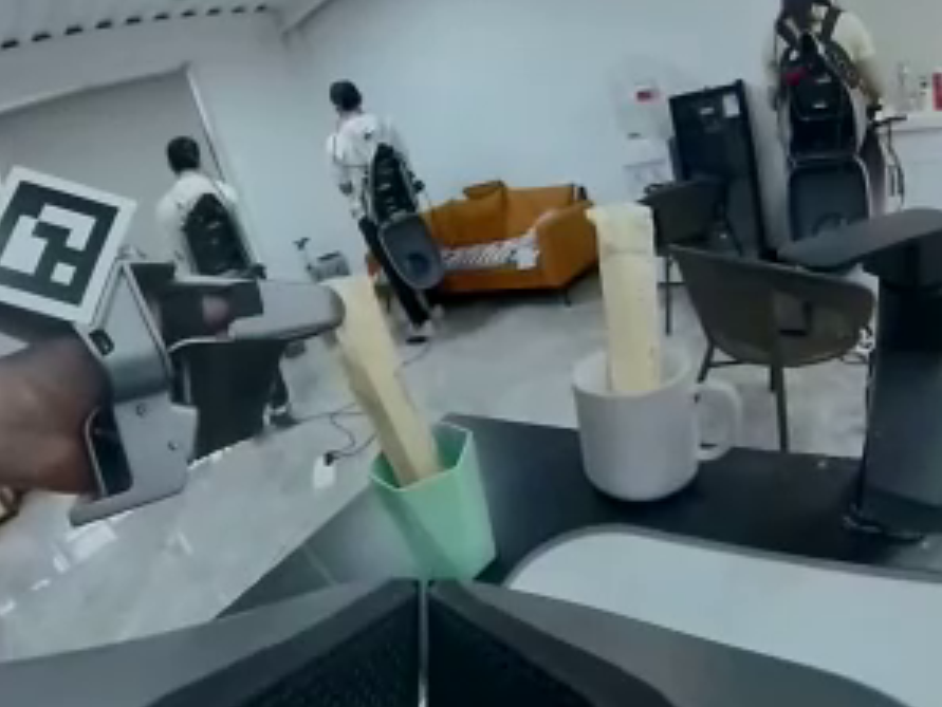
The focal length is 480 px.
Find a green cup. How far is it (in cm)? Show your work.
Pixel: (439, 518)
Edge pixels: (400, 528), (483, 489)
Span in pixels = √((483 − 400)² + (528 − 489)²) = 92 px
Actual span ≈ 5.7 cm
Distance = focal length × actual span / span in pixels = 480 × 5.7 / 92 = 29.7 cm
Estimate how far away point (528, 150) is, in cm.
310.3
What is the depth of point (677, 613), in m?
0.24
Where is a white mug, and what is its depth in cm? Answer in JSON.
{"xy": [645, 442], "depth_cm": 29.7}
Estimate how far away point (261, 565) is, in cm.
148.5
